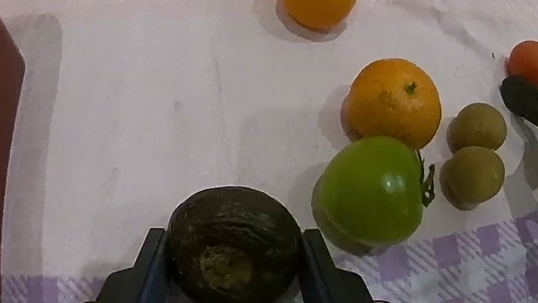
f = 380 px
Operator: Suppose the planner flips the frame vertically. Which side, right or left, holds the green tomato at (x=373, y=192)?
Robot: Right
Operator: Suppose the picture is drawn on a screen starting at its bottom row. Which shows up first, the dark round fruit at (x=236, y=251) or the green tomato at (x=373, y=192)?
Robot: The dark round fruit
